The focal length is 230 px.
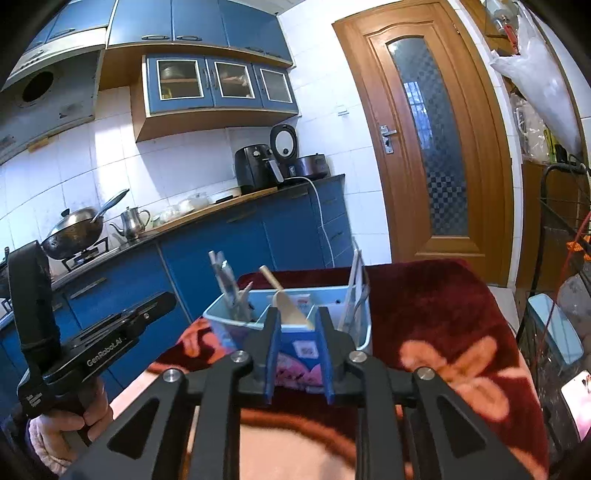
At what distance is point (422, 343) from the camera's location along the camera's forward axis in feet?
0.816

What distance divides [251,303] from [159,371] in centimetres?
22.6

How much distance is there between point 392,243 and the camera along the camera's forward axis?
1.416 m

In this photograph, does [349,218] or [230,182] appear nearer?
[230,182]

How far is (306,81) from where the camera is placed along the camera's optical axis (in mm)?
1282

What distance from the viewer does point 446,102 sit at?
828 mm

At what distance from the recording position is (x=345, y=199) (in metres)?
1.533

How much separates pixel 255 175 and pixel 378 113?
2.747 ft

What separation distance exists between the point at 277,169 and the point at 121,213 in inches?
34.68

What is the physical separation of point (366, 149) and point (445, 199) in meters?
0.585

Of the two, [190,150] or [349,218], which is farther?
[349,218]

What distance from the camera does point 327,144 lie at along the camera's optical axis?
1437 mm

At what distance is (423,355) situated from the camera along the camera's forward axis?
23.7cm

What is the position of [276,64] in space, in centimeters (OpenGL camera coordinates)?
(-14.5, 137.3, -118.8)

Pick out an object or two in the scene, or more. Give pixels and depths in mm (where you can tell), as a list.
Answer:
- dark red flowered cloth [425,295]: 340 mm
- light blue utensil box [222,318]
- air fryer [255,166]: 1168 mm
- wooden spatula [284,299]: 215 mm
- wok [74,233]

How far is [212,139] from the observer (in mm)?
1262

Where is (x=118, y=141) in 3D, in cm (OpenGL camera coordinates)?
(-96.2, 62.3, -82.1)
